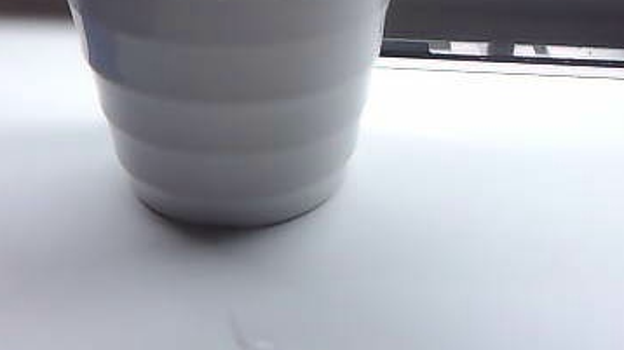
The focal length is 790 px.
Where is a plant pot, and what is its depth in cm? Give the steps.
Position in the image: (230, 79)
Edge pixels: (88, 56), (372, 62)
Apparent size = sqrt((372 - 88)**2 + (62 - 56)**2) = 284 px
Real size ~ 12.5 cm
Depth = focal length * real size / apparent size = 790 * 12.5 / 284 = 34.8 cm
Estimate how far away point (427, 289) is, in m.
0.344
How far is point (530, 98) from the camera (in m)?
0.509
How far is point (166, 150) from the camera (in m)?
0.351
